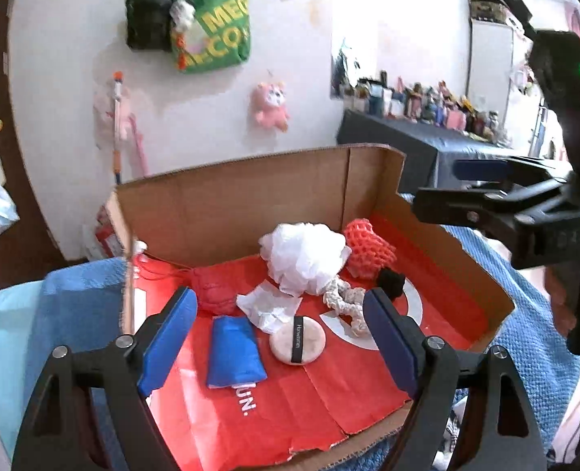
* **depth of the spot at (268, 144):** 48.5 inches
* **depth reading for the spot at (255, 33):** 33.8 inches
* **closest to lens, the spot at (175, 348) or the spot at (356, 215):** the spot at (175, 348)
